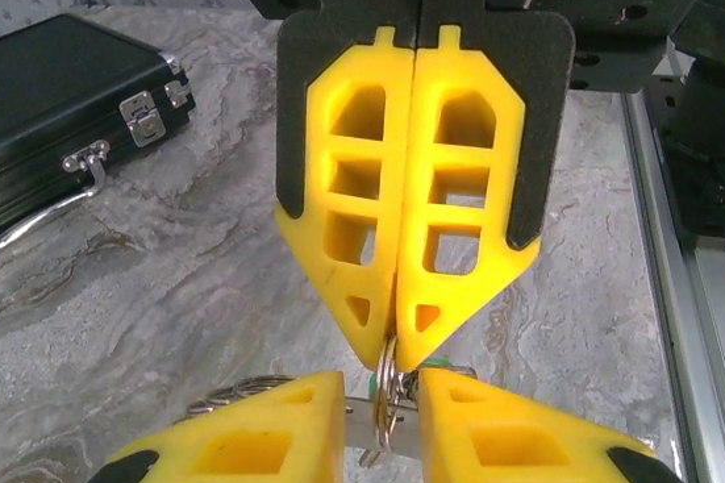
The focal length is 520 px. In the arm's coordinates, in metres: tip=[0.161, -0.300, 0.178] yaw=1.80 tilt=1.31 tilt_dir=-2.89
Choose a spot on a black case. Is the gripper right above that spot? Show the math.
Black case: at (65, 84)
Where the gripper would land: (382, 429)
Gap right in the image ≈ -0.250 m
Gap up in the image ≈ 0.310 m
Image right, in the arm's axes = (cos(yaw), sin(yaw)) = (cos(1.80), sin(1.80)) = (-0.227, 0.974)
Image up, in the arm's axes = (-sin(yaw), cos(yaw)) = (-0.974, -0.227)
Move = gap right × image right + gap up × image up = -0.250 × (-0.227, 0.974) + 0.310 × (-0.974, -0.227) = (-0.245, -0.314) m
Goal = tip + move = (0.161, -0.300) + (-0.245, -0.314) = (-0.084, -0.614) m
Distance to move = √((-0.245)² + (-0.314)²) = 0.398 m
Lined up (within 0.02 m)? 0.398 ≥ 0.02, so no
